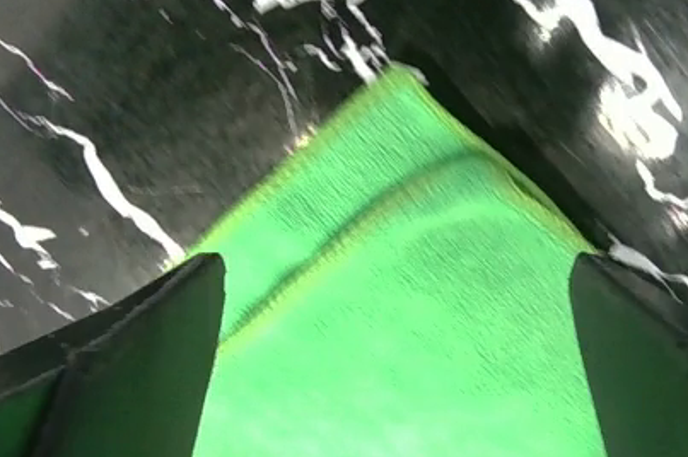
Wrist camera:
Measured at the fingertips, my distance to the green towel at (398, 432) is 10.8 centimeters.
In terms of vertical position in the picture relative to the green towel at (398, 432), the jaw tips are further up.
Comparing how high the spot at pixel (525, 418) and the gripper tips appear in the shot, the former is lower.
